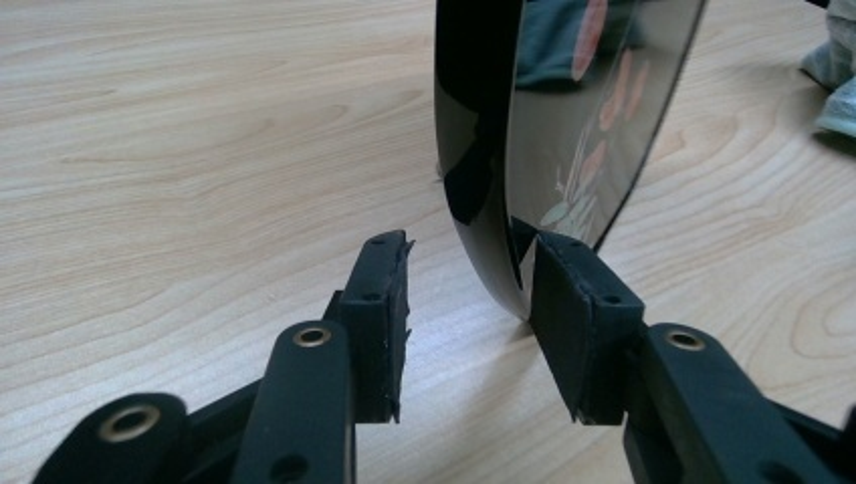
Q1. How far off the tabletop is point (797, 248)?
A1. Its height is 0.0 cm.

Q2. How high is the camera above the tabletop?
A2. It's 14.8 cm up.

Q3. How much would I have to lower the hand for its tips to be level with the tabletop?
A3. The tips are 5.8 cm up.

